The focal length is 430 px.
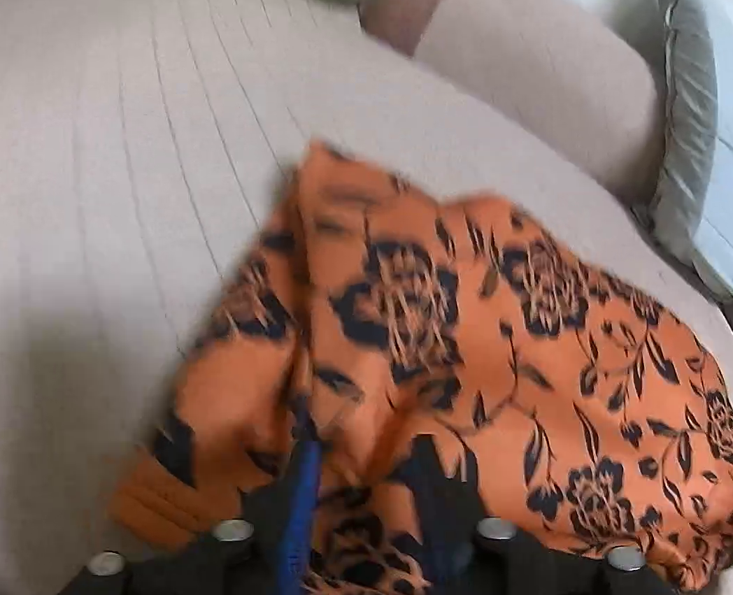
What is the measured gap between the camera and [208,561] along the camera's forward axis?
0.199ft

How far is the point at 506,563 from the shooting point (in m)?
0.06

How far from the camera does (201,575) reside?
0.186 feet

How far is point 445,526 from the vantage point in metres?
0.08

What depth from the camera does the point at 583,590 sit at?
2.24 inches

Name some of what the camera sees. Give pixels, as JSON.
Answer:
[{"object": "pale quilted sofa seat", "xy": [40, 209]}]

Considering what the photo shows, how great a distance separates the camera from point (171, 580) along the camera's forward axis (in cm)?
5.5

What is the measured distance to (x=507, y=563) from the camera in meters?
0.06

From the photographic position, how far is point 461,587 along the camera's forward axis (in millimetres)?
61

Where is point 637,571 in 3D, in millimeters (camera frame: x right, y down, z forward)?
(50, 48, 55)

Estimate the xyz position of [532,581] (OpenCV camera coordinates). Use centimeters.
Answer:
(2.8, 4.6, 5.6)
